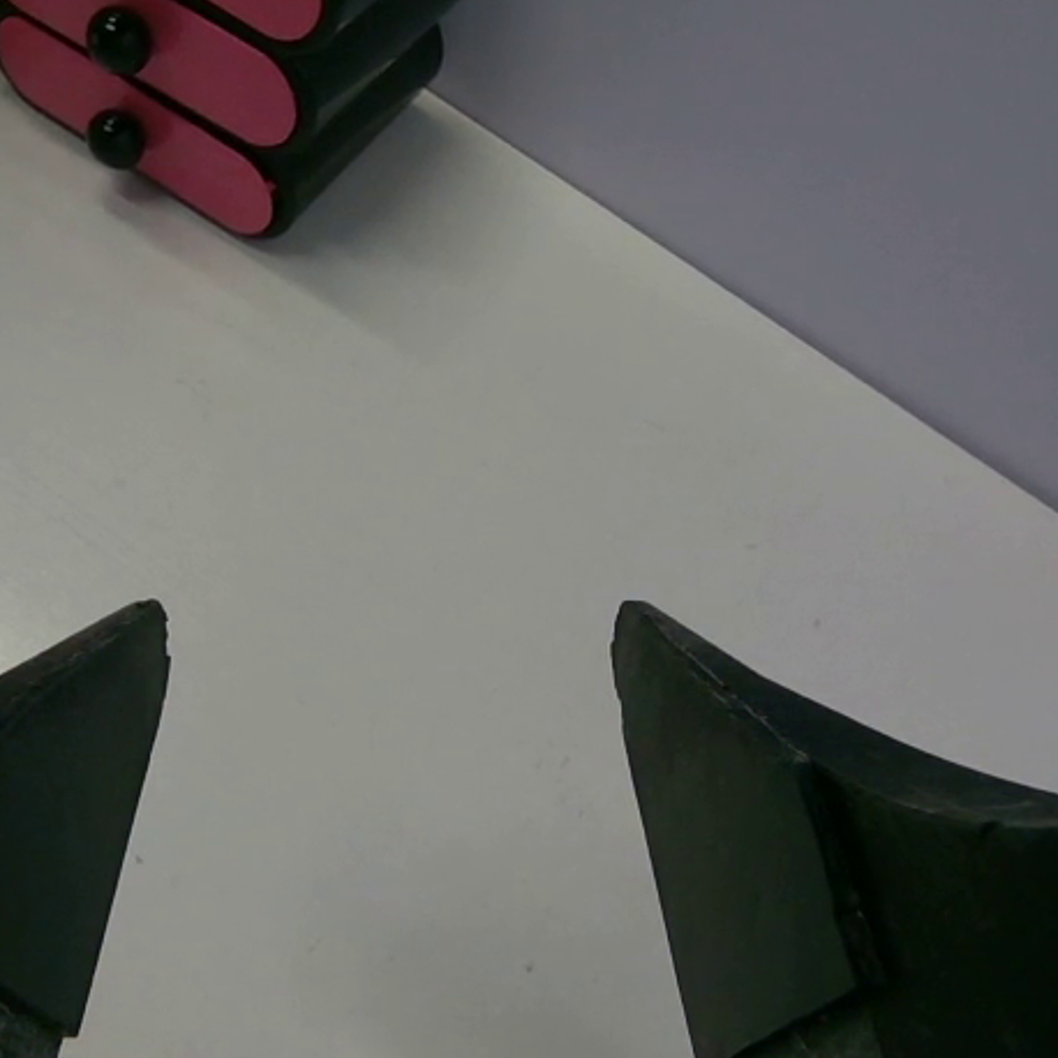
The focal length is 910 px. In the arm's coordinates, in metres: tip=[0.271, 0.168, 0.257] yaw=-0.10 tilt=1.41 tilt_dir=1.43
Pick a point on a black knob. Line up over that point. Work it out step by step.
Black knob: pixel (118, 40)
Where the gripper would land: (238, 862)
Offset right in the picture ≈ -0.103 m
Offset up in the picture ≈ 0.340 m
Picture right, in the arm's axes = (cos(yaw), sin(yaw)) = (cos(-0.10), sin(-0.10)) = (0.995, -0.100)
Picture up, in the arm's axes = (-sin(yaw), cos(yaw)) = (0.100, 0.995)
Move = offset right × picture right + offset up × picture up = -0.103 × (0.995, -0.100) + 0.340 × (0.100, 0.995) = (-0.068, 0.349) m
New position = tip + move = (0.271, 0.168) + (-0.068, 0.349) = (0.203, 0.517) m
Length of the move = √((-0.068)² + 0.349²) = 0.356 m
Lined up to begin with (within 0.02 m)? 0.356 ≥ 0.02, so no
